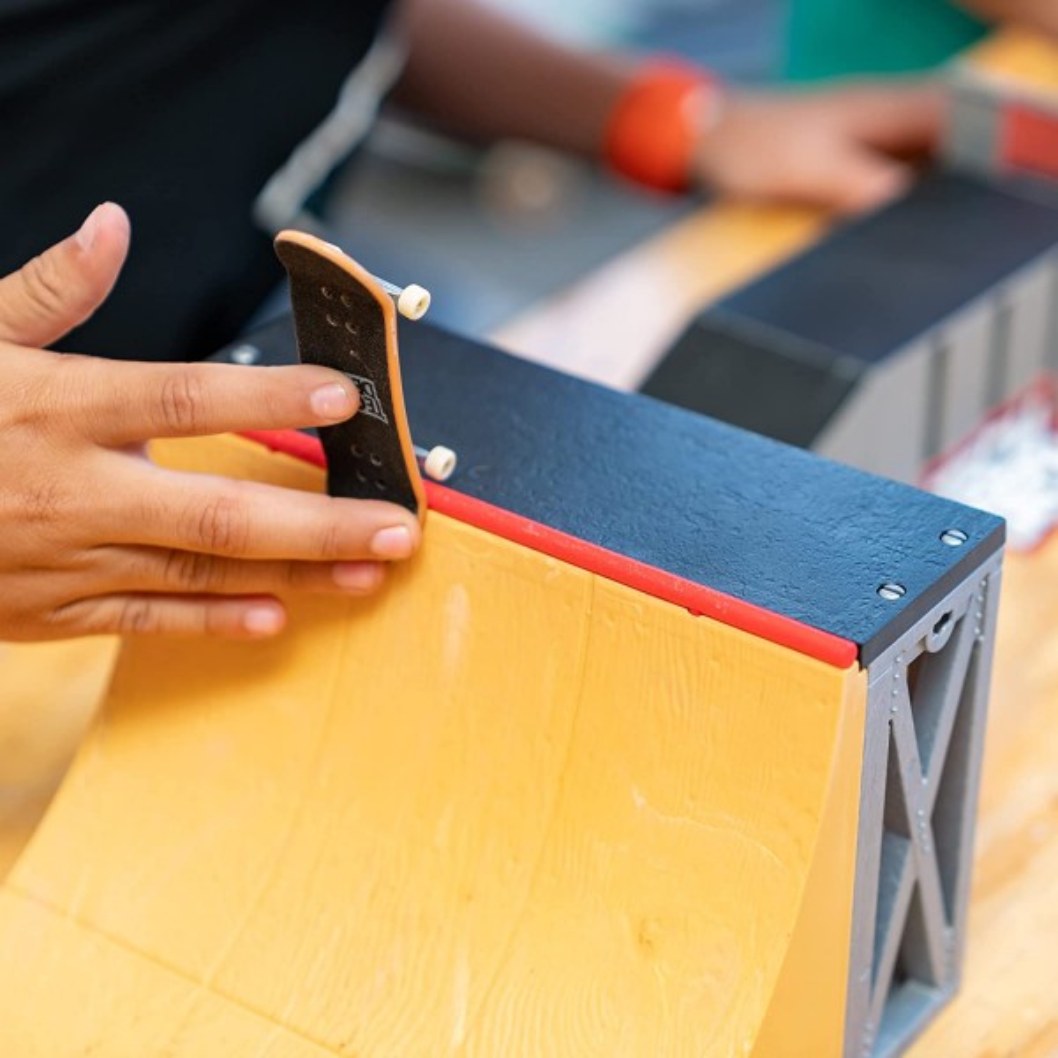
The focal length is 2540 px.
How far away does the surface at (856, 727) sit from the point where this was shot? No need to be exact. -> The depth is 66cm.
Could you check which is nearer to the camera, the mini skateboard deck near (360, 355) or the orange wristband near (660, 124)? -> I'd say the mini skateboard deck.
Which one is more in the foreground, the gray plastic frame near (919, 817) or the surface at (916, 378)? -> The gray plastic frame near (919, 817) is closer to the camera.
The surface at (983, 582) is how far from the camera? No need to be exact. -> It's about 70cm away.
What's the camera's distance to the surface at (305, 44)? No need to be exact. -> It's roughly 103cm from the lens.
